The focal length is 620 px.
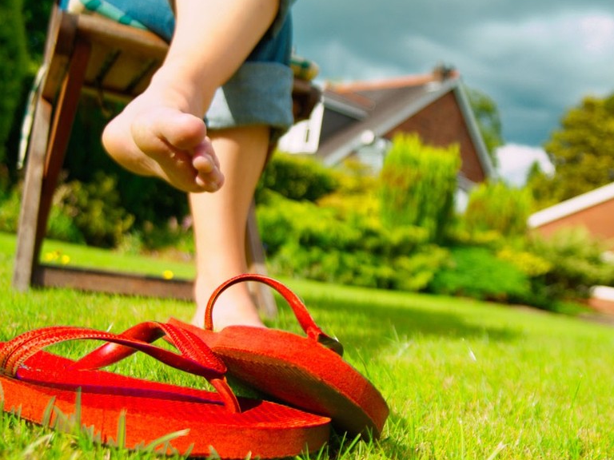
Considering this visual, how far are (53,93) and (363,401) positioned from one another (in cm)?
169

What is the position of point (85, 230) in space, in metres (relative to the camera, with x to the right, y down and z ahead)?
(-2.57, 0.01, 7.30)

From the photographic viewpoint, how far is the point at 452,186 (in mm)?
10738

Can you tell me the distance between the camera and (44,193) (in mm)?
2113

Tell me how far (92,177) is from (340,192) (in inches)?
204

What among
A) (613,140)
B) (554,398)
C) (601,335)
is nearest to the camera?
(554,398)

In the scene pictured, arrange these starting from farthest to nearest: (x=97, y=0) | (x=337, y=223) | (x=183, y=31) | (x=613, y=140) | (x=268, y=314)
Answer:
1. (x=613, y=140)
2. (x=337, y=223)
3. (x=268, y=314)
4. (x=97, y=0)
5. (x=183, y=31)

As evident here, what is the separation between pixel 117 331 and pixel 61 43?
2.67 feet

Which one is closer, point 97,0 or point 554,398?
point 554,398

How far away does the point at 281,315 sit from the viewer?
231 cm

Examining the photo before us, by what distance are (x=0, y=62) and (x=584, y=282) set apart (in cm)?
1185

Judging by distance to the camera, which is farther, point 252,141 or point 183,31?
point 252,141

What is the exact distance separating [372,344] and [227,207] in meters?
0.61

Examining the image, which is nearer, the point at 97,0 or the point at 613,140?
the point at 97,0

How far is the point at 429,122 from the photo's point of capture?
19.5 m

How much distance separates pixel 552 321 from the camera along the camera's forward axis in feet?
22.3

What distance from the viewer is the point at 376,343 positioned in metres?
1.83

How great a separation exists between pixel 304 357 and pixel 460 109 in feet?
68.5

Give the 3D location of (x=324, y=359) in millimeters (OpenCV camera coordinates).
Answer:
(22, 162, 767)

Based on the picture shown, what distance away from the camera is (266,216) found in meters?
8.60

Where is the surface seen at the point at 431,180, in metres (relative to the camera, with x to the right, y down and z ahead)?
(2.12, -0.84, 10.49)

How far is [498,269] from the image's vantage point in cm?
1027

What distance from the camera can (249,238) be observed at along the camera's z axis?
2.27 m
